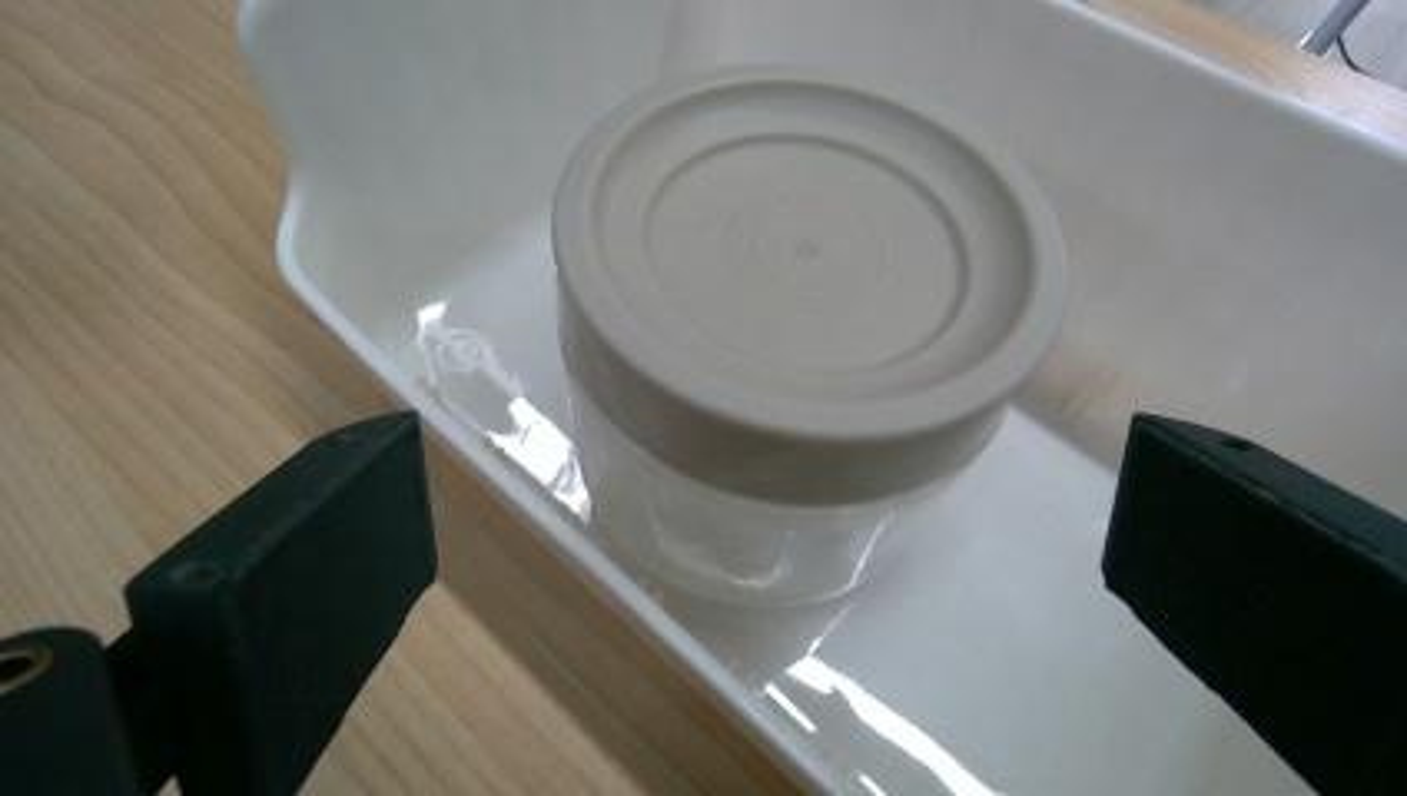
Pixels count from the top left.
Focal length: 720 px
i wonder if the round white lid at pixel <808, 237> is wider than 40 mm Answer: yes
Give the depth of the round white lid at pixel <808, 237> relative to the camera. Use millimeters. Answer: 115 mm
